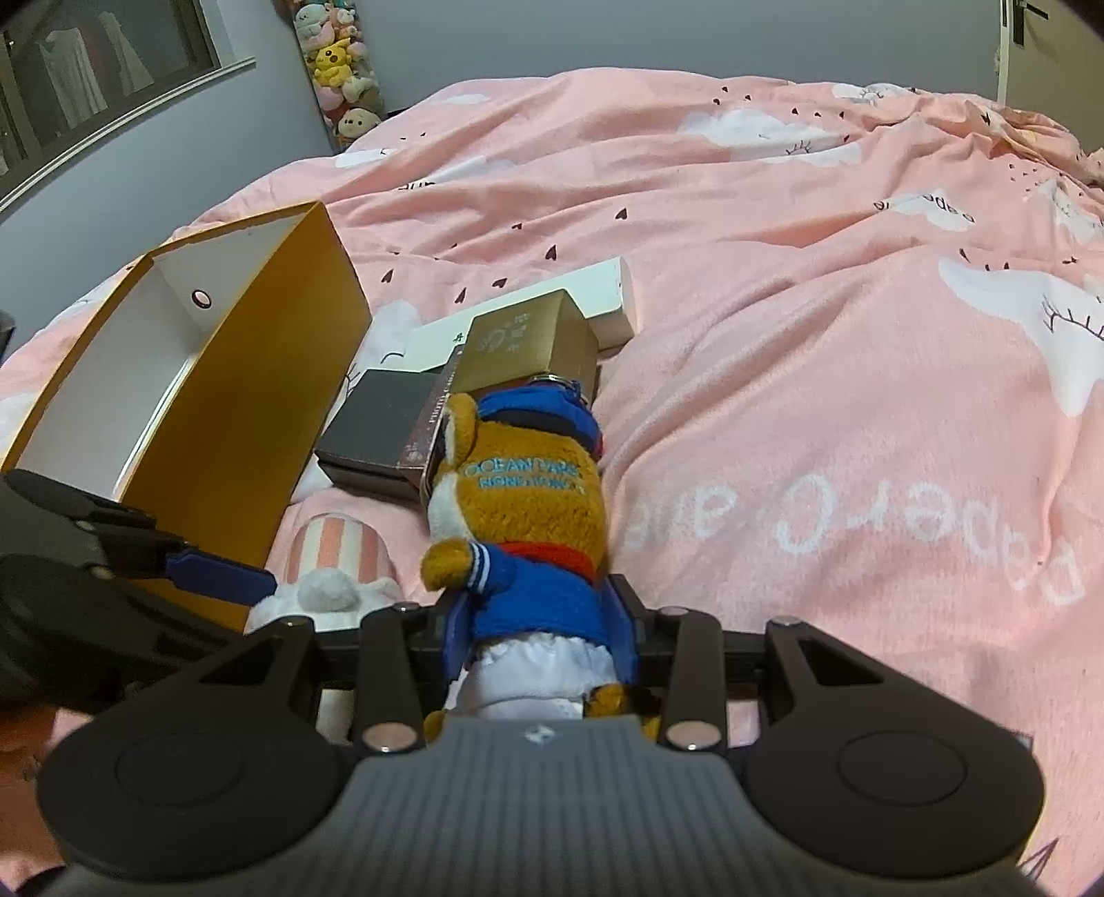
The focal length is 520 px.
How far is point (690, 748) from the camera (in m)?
0.054
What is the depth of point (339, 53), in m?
1.435
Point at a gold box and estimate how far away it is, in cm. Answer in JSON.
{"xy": [542, 334], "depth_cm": 24.1}
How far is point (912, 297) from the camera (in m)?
0.183
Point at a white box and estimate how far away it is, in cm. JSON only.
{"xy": [599, 288], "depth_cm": 28.8}
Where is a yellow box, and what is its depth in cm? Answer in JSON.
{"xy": [190, 403], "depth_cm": 22.1}
